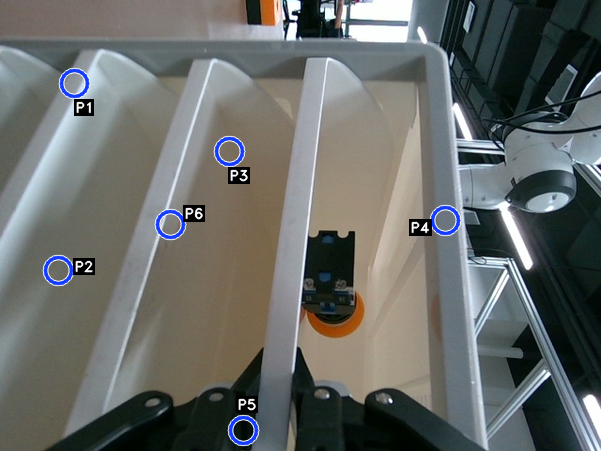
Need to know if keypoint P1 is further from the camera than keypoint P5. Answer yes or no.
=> yes
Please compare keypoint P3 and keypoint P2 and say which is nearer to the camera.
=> keypoint P2
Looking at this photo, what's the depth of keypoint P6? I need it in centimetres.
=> 17.6 centimeters
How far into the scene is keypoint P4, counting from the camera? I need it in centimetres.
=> 15.5 centimeters
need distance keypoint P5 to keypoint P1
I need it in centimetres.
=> 20.1 centimeters
